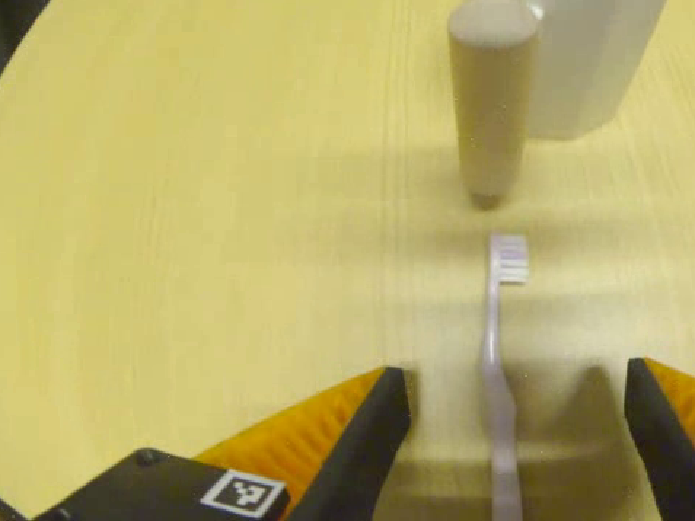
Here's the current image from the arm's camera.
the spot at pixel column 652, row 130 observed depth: 16.8 centimetres
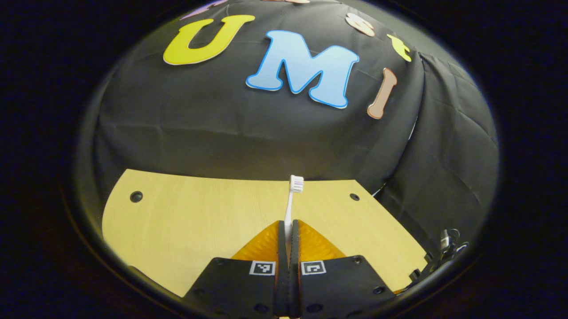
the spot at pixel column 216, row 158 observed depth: 48.1 centimetres
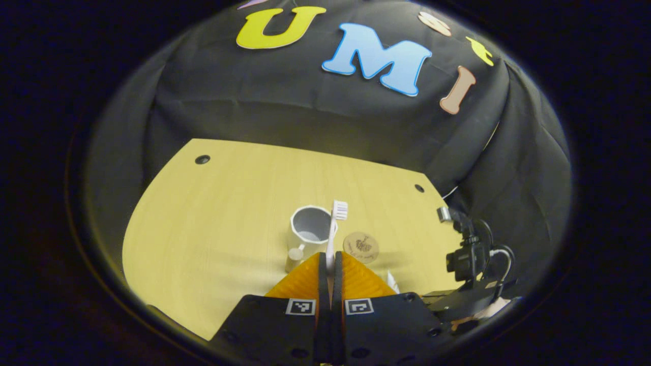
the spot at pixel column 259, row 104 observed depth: 52.5 centimetres
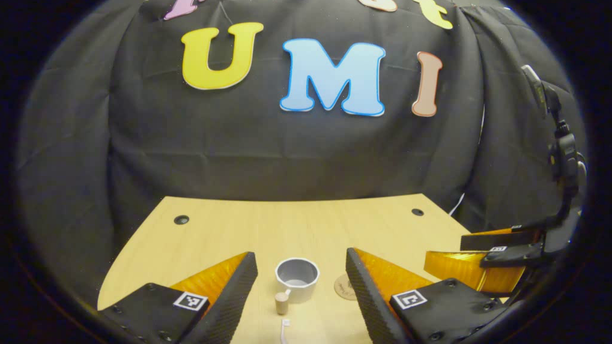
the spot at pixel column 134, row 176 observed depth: 67.4 centimetres
